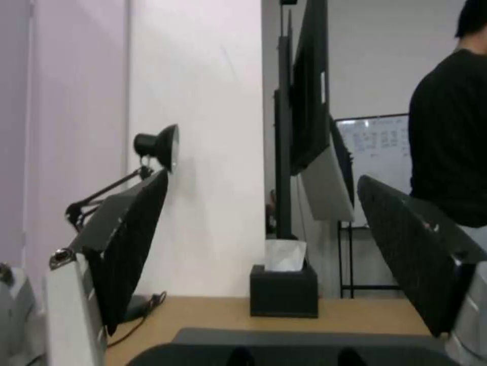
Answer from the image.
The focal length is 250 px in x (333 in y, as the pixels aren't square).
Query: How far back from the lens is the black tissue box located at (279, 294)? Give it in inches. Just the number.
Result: 28
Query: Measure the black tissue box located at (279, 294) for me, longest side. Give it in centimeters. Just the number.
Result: 19
